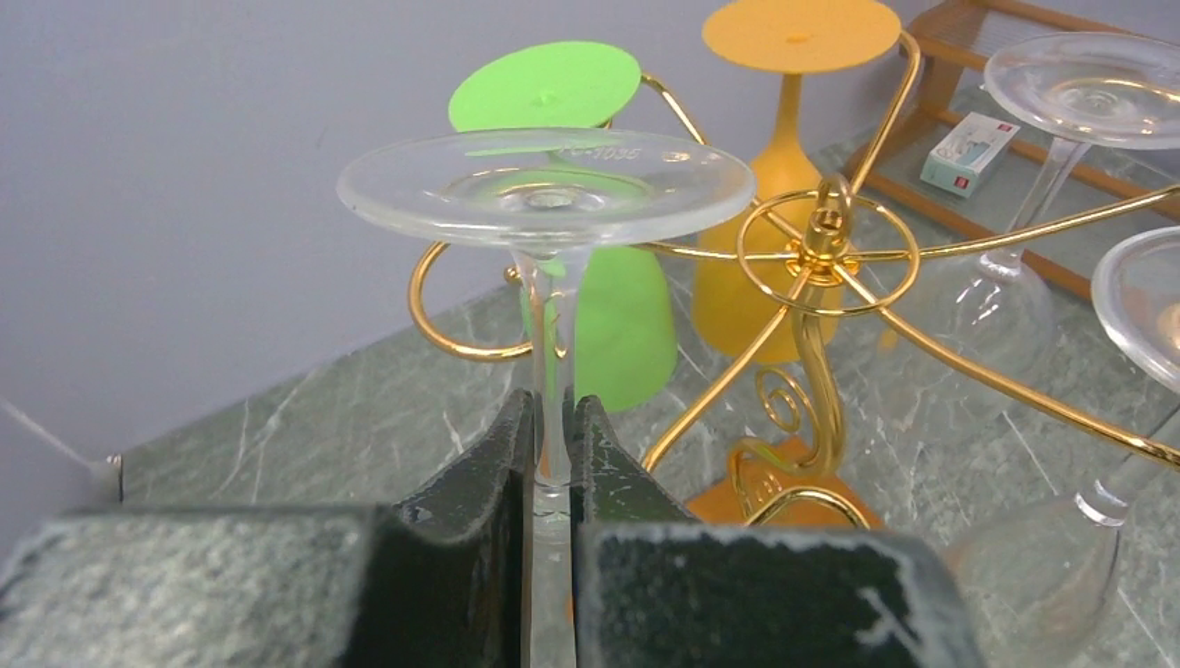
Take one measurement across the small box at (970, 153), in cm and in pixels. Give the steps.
True size ≈ 6.3 cm
Edges: (948, 133), (990, 171)
Apparent size = √((990 − 948)² + (171 − 133)²) = 57 px
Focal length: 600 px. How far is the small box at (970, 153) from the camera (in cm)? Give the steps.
Depth = focal length × true size / apparent size = 600 × 6.3 / 57 = 66.3 cm
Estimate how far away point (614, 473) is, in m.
0.096
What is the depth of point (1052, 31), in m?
0.600
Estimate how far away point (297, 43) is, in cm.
41.0
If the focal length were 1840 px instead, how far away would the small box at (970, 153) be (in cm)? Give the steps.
Depth = focal length × true size / apparent size = 1840 × 6.3 / 57 = 203.4 cm
